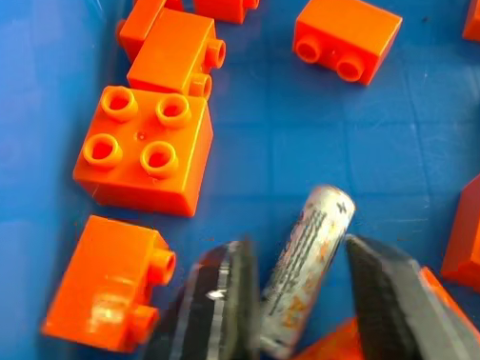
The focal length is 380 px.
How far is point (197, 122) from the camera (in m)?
0.11
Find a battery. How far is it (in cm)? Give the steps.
Position in the image: (318, 231)
Edge pixels: (265, 350), (336, 188)
Size in pixels = √((336 − 265)² + (350 − 188)²) = 177 px
True size ≈ 4.9 cm
Distance = focal length × true size ÷ size in pixels = 380 × 4.9 ÷ 177 = 10.5 cm
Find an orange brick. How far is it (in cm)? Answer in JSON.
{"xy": [142, 158], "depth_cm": 9.9}
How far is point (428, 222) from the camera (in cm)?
11.5
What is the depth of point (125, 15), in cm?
14.0
